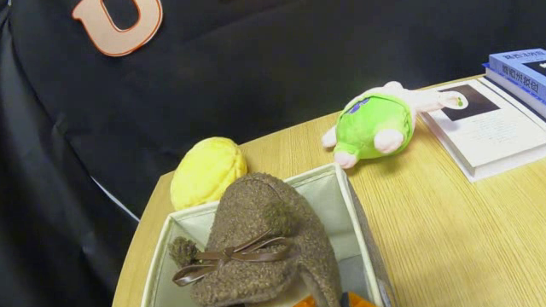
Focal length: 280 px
**is the tabletop near [531, 263] behind the point at [544, 168] depth-wise
Answer in JSON.**
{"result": false}

**Is the point at [386, 62] farther from the camera than the point at [485, 233], or is it the other way around? Answer in JSON.**
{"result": "point at [386, 62]"}

**What's the camera's distance to the point at [175, 221] (inches)? Answer in JSON.**
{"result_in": 11.1}

**From the camera, how far is the point at [251, 36] (inches)? Answer in JSON.**
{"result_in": 24.8}

**How far from the tabletop near [531, 263] is the point at [485, 233] (inches)? Answer in JSON.**
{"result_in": 3.1}

**Quick one: depth of the point at [106, 217] (inches)? Answer in JSON.**
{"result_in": 34.6}

**How far is the point at [393, 140] from where the picture was taken (inches)? Answer in JSON.**
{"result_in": 13.9}

